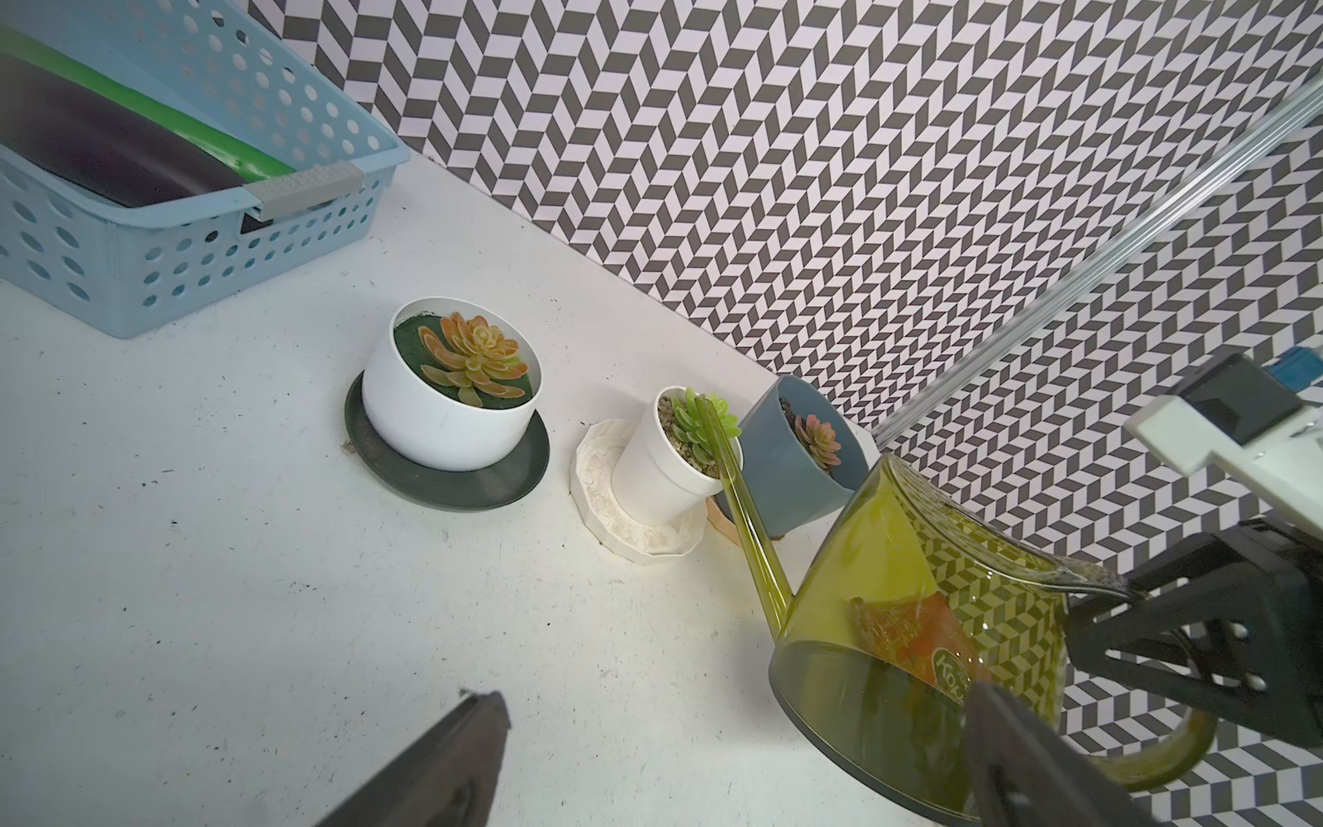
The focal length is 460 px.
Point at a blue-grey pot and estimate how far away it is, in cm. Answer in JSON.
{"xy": [796, 492], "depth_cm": 44.7}
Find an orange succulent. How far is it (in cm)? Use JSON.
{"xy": [484, 357], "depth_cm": 30.2}
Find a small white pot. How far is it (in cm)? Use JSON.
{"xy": [448, 435], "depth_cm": 29.1}
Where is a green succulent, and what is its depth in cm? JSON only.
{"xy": [682, 423], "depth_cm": 38.5}
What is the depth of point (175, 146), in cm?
28.3
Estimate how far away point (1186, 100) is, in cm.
64.8
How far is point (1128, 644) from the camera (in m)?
0.227
